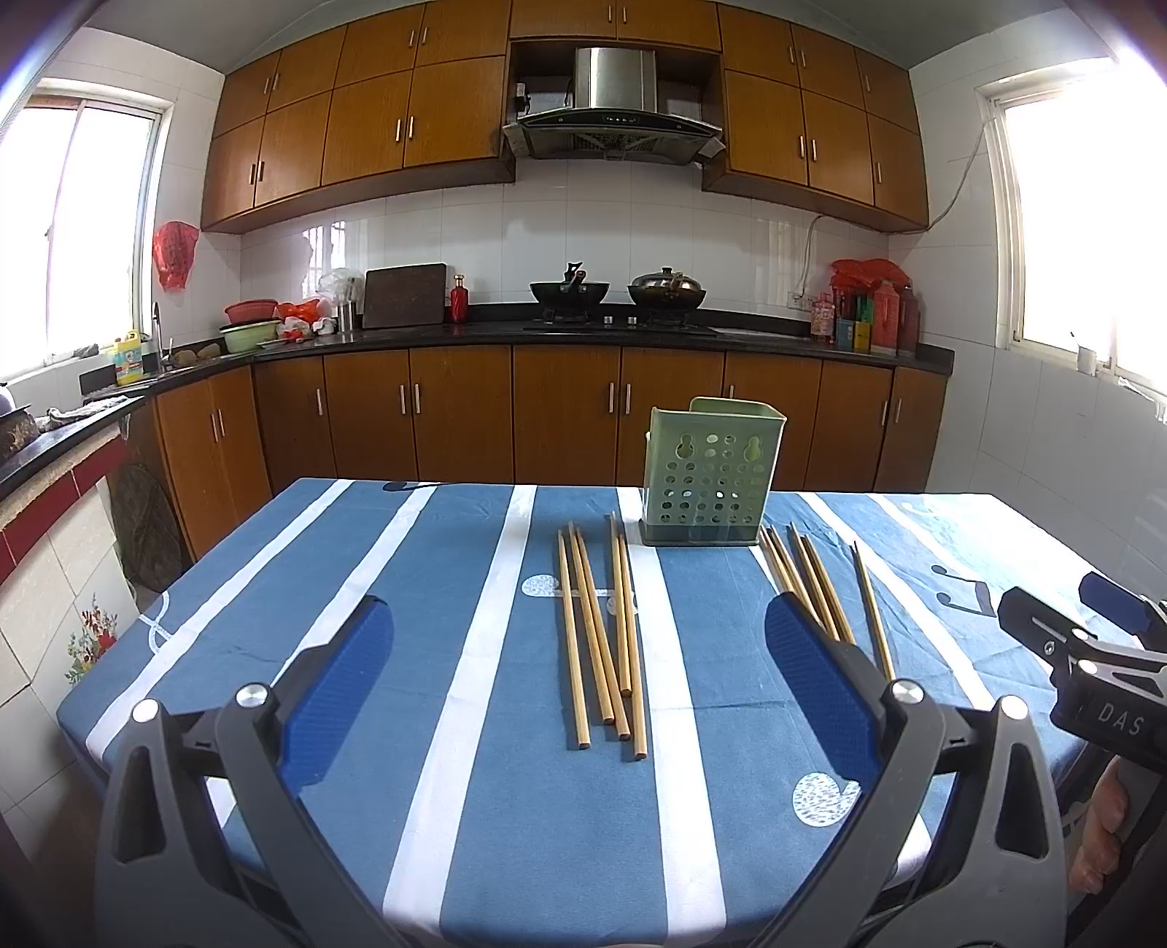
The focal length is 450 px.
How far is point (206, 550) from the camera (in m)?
1.241
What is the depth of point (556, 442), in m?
1.646
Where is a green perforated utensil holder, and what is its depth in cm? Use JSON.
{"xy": [711, 459], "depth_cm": 42.4}
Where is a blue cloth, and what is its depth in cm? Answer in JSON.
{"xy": [561, 857], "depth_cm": 16.3}
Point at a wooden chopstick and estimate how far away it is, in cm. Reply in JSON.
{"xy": [565, 577], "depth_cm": 39.6}
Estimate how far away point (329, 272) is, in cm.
185.0
